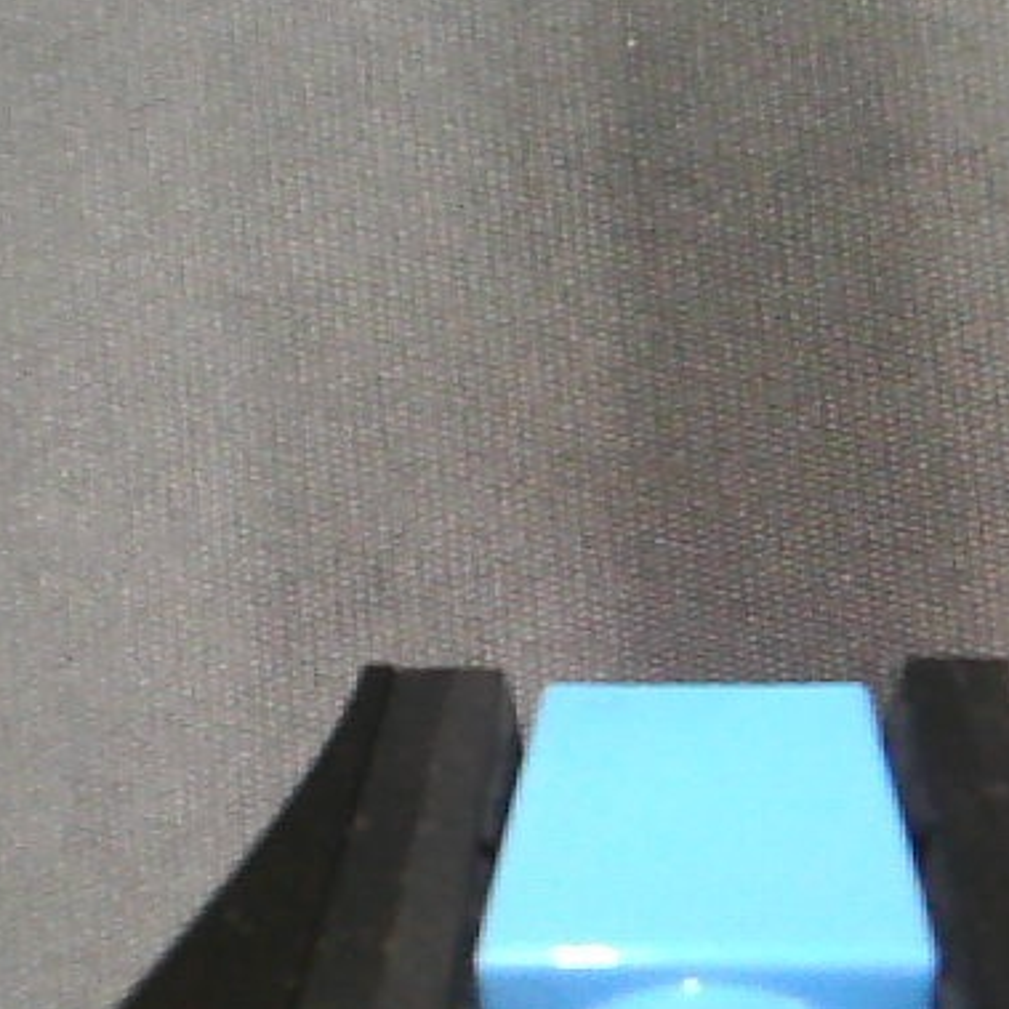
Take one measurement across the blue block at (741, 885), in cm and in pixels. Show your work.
Physical size ≈ 2.6 cm
Edges: (493, 885), (917, 885)
Apparent size = 917 - 493 = 424 px
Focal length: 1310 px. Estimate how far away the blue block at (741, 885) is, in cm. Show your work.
Depth = focal length * physical size / apparent size = 1310 * 2.6 / 424 = 8.0 cm
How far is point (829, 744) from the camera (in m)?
0.098
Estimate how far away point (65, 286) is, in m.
0.230
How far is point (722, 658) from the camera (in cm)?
22.3
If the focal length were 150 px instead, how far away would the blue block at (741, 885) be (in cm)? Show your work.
Depth = focal length * physical size / apparent size = 150 * 2.6 / 424 = 0.9 cm
